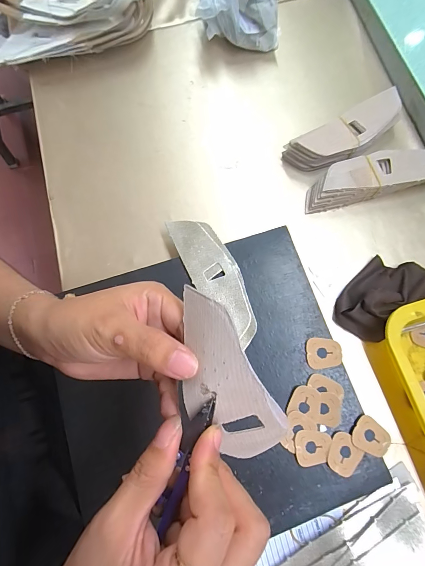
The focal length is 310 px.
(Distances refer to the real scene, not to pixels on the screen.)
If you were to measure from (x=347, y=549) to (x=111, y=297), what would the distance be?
335mm

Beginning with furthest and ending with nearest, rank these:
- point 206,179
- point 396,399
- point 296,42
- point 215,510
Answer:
point 296,42
point 206,179
point 396,399
point 215,510

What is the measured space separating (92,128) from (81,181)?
0.083 metres

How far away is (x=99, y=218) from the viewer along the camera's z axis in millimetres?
410

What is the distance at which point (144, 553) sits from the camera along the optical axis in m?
0.142

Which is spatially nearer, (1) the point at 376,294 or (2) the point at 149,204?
(1) the point at 376,294

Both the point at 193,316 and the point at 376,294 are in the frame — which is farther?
the point at 376,294

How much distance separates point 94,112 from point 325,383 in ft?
1.538

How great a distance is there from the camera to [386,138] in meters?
0.438

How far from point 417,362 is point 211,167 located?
0.354 metres

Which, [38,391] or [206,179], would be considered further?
[206,179]

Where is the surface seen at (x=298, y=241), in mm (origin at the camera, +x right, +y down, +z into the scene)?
(112, -54, 405)

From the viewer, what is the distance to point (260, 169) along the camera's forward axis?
0.433 m

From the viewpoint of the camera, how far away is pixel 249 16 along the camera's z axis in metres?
0.443

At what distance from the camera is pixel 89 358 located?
185 mm

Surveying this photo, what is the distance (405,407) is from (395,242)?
203mm

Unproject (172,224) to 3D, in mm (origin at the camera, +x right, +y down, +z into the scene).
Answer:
(-49, -72, 384)

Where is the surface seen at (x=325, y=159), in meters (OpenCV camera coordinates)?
(0.150, -0.163, 0.412)

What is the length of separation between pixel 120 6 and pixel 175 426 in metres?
0.573

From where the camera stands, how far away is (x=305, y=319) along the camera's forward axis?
1.170ft

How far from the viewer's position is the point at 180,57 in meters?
0.475

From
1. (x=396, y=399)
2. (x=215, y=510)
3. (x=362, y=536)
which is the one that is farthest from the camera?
(x=396, y=399)

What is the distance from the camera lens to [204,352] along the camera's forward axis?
0.538 ft
